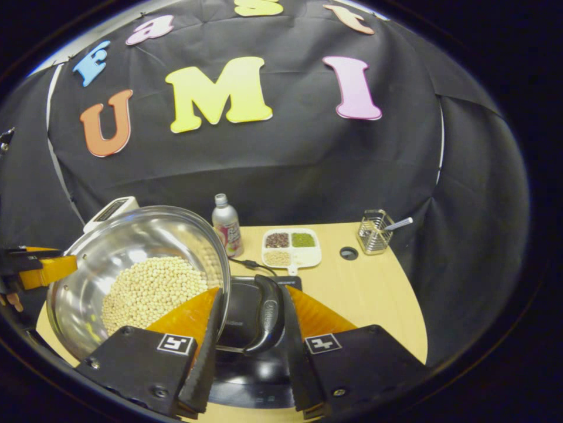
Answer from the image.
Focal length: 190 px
**Question:** What's the depth to point (145, 223)?
[A] 403mm
[B] 752mm
[C] 216mm
[D] 1401mm
**Answer:** C

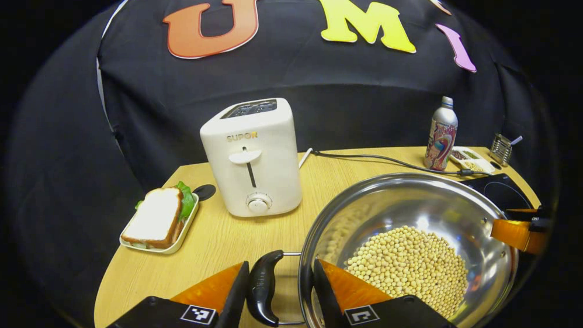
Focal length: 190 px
**Question:** What's the depth to point (207, 220)?
[A] 262mm
[B] 62mm
[C] 127mm
**Answer:** A

